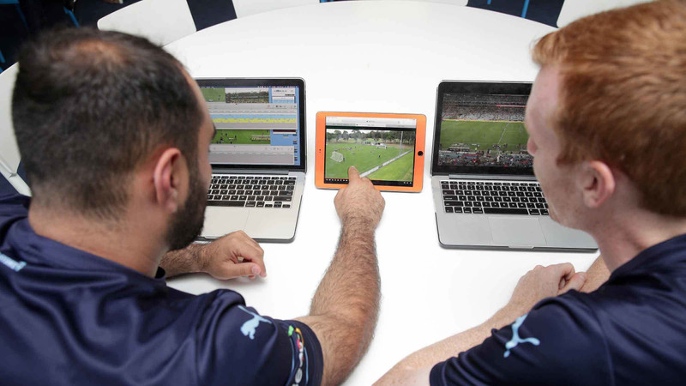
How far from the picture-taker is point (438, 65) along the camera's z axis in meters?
1.91

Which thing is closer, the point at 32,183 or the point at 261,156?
the point at 32,183

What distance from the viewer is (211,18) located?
3547 mm

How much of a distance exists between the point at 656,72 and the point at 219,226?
40.2 inches

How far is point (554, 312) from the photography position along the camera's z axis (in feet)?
2.21

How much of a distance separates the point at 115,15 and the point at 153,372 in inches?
68.3

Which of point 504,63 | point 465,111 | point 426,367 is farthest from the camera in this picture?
point 504,63

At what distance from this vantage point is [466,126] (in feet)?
4.28

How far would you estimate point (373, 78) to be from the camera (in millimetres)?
1854

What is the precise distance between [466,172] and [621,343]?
0.80 meters

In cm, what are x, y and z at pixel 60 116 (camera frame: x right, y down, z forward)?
(-40, -11, 65)

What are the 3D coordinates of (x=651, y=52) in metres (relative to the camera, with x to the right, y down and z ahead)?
(0.42, -0.19, 0.62)

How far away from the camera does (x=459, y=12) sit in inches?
87.6

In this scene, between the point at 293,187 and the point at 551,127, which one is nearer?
the point at 551,127

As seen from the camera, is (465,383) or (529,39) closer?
(465,383)

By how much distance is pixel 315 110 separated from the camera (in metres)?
1.68

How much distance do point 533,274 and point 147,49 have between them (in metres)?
0.93

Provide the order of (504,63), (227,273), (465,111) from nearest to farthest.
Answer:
1. (227,273)
2. (465,111)
3. (504,63)

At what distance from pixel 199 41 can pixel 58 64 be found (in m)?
1.51

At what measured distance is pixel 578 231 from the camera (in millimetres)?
1200

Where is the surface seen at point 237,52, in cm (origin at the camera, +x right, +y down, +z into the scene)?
(-46, -61, 198)

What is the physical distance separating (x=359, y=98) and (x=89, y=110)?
1.20 m

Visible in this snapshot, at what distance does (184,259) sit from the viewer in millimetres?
1092
